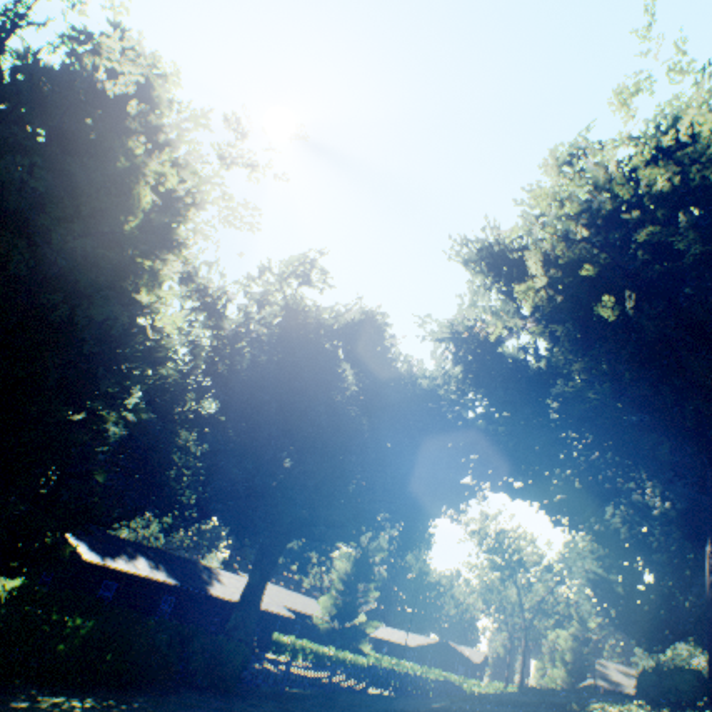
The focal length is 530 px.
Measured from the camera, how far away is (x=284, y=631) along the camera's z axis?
60.7 metres

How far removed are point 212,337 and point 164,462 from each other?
30.7ft

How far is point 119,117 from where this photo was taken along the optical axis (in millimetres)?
24926

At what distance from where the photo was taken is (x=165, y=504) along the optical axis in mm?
36703

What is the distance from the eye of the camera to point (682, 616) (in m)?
30.9

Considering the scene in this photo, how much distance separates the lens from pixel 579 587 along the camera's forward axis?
114 ft

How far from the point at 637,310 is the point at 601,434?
6038 millimetres

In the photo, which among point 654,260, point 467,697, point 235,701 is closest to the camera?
point 467,697

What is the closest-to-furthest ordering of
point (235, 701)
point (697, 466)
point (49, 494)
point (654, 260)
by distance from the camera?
point (235, 701), point (49, 494), point (654, 260), point (697, 466)

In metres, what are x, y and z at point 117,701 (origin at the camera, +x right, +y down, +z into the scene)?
(-6.82, 10.07, 15.62)

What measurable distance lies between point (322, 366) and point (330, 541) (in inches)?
729

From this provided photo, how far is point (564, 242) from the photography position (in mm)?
31811

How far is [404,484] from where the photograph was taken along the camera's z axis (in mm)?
40210

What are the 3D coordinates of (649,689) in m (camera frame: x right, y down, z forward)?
(10.22, 11.67, 16.55)

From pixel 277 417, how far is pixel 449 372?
473 inches

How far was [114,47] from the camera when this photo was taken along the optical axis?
1604cm

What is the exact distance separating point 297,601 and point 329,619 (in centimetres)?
513

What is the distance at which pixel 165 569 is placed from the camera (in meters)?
40.8

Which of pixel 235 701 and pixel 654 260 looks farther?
pixel 654 260

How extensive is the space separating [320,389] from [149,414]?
14195 millimetres

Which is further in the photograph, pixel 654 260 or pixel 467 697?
pixel 654 260

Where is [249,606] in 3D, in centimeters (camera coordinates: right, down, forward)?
(-741, 1791, 3768)

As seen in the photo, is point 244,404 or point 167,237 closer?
point 167,237
